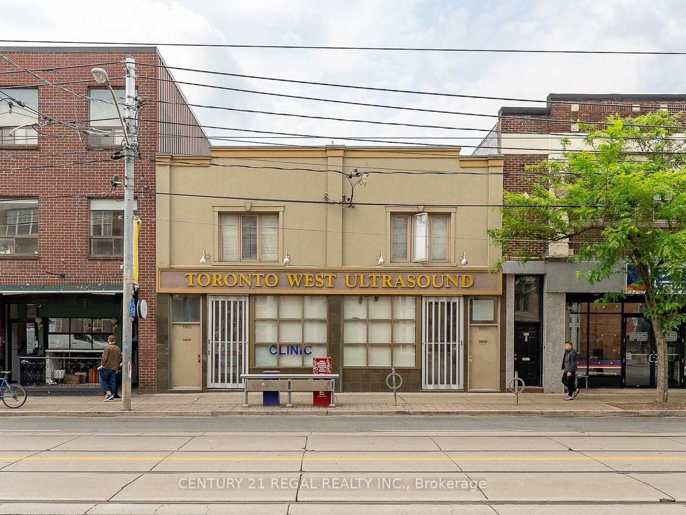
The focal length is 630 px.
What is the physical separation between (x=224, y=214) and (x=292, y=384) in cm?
636

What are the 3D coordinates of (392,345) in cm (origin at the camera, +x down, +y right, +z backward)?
(273, 153, -1956)

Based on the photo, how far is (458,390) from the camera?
769 inches

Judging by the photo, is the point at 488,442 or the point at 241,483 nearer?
the point at 241,483

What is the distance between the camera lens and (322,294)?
1952 cm

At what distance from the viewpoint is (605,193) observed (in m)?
15.9

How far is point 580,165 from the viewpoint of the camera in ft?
52.8

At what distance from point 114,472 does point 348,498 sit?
3754 millimetres

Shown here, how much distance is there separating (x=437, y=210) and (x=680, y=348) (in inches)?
358

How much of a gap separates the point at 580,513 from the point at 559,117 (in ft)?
48.5

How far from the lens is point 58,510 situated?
759cm

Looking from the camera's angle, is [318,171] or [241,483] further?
[318,171]

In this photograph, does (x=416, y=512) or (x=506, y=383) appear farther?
(x=506, y=383)

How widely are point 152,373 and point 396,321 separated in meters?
7.69

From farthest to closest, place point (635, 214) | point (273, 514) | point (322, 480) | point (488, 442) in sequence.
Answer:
point (635, 214) → point (488, 442) → point (322, 480) → point (273, 514)

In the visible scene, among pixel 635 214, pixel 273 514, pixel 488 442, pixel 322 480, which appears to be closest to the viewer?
pixel 273 514

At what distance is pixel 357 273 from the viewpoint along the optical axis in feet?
63.6

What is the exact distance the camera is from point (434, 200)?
19.7m

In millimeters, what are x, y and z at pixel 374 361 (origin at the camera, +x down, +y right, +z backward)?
(3232, 985, -19567)

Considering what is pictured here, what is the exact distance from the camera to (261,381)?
16.3m

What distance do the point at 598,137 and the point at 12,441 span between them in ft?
51.3

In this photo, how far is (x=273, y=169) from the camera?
19.5m

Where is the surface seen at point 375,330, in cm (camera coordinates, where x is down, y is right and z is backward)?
(228, 102, -1963)
